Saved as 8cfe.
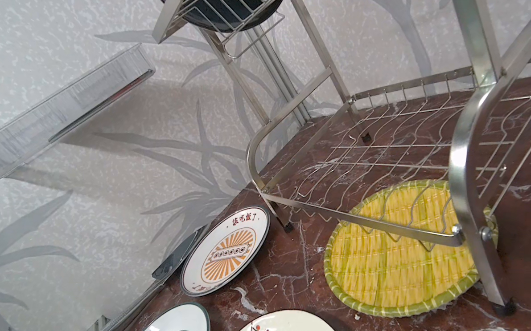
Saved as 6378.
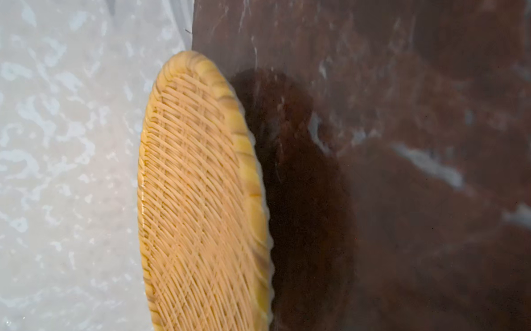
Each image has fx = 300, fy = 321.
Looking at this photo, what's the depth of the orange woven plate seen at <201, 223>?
16.1 cm
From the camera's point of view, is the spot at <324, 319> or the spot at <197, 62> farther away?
The spot at <197, 62>
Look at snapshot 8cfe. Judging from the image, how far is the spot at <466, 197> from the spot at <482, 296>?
11.7 cm
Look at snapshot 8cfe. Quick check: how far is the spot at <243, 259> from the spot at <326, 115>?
51.4 cm
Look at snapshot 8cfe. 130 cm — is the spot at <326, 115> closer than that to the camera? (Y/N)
Y
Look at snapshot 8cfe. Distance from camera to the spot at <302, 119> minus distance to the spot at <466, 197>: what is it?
74.3 cm
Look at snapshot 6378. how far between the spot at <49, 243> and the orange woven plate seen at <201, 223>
14.4 cm
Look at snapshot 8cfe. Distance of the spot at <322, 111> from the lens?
88.3 cm
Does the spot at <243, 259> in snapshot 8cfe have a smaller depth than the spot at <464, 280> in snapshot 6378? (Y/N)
N
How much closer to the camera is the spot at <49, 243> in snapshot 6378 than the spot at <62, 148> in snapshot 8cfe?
43.2 cm
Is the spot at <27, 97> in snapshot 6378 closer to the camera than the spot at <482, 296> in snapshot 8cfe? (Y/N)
Y
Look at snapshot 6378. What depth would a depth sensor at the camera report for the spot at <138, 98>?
23.3 cm
